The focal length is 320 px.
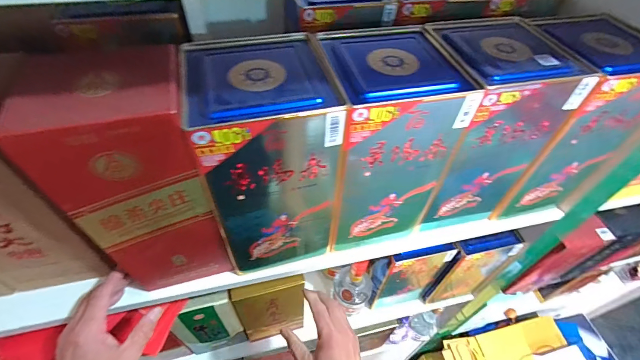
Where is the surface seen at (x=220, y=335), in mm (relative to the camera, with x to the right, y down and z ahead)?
(-214, 334, 689)

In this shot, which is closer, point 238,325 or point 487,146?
point 487,146

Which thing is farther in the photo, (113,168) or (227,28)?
(227,28)

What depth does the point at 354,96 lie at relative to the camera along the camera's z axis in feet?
0.996

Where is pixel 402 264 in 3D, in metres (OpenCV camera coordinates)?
(0.162, 0.167, 0.633)

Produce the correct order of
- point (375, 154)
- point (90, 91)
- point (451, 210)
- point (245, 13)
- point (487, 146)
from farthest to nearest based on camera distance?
1. point (245, 13)
2. point (451, 210)
3. point (487, 146)
4. point (375, 154)
5. point (90, 91)

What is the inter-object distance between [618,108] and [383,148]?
0.296 metres

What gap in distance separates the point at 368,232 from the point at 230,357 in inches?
21.83

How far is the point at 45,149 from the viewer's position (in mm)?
234

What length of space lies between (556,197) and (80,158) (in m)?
0.653

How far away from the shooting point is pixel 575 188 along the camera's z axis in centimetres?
52.7

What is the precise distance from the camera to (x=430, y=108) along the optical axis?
1.024 ft

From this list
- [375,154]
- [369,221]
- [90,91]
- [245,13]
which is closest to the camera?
[90,91]

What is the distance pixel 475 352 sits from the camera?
113.6 centimetres

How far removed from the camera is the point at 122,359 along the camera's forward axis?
372 mm

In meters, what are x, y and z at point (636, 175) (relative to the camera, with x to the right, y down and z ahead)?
(0.506, -0.007, 0.513)

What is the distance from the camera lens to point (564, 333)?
1.174 m

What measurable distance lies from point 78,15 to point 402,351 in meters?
1.593

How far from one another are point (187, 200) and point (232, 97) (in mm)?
116

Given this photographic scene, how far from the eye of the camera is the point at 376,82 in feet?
1.050

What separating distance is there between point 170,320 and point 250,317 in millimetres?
165

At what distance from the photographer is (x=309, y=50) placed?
0.348 meters

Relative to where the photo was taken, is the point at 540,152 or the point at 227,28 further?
the point at 227,28
